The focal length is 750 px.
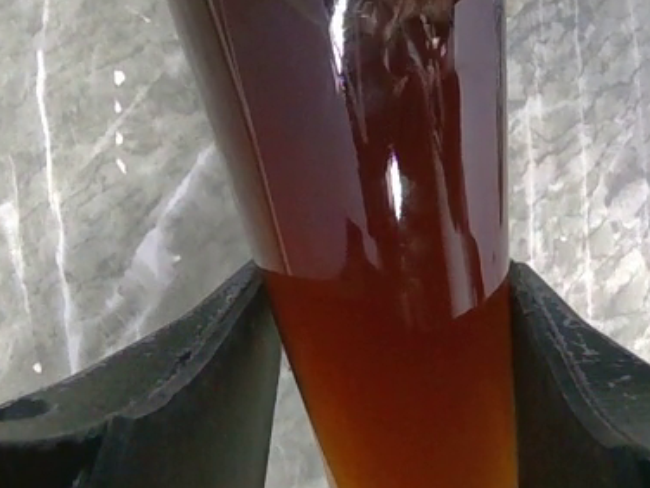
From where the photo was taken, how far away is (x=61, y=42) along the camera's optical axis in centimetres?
25.2

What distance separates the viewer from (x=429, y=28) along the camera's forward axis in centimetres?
10.8

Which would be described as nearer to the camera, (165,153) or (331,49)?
(331,49)

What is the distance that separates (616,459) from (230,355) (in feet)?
0.19

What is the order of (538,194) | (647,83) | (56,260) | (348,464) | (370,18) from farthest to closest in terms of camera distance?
1. (647,83)
2. (538,194)
3. (56,260)
4. (348,464)
5. (370,18)

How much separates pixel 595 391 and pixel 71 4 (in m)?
0.23

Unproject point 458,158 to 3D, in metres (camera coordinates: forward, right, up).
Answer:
(0.118, 0.022, 0.014)

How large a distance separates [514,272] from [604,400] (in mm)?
55

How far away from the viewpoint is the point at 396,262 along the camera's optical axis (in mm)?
120

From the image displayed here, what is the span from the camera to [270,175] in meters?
0.12

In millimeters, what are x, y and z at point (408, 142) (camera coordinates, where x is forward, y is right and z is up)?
(114, 13, 16)

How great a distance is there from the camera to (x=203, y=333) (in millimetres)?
105

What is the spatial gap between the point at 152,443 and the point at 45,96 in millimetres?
199

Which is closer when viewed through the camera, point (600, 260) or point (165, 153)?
point (165, 153)

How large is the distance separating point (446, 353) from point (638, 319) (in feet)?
0.75

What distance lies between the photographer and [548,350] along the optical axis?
9.4 centimetres

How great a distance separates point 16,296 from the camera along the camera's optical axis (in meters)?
0.24

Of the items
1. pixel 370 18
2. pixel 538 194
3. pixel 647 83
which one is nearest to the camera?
pixel 370 18

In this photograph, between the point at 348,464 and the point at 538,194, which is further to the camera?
the point at 538,194

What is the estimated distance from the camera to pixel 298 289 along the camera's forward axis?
0.13m

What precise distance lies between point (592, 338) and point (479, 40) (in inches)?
1.90

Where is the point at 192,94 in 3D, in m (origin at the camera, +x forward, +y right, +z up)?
(0.265, -0.045, 0.052)

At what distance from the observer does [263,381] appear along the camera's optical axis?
12.3 cm
